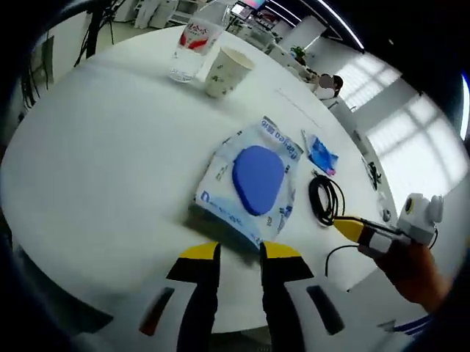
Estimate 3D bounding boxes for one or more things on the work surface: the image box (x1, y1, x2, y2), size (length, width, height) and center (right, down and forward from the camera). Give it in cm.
1. white blue wipes package: [195, 117, 303, 249], [20.0, 13.1, 2.6], [4.0, -0.3, 20.8] cm

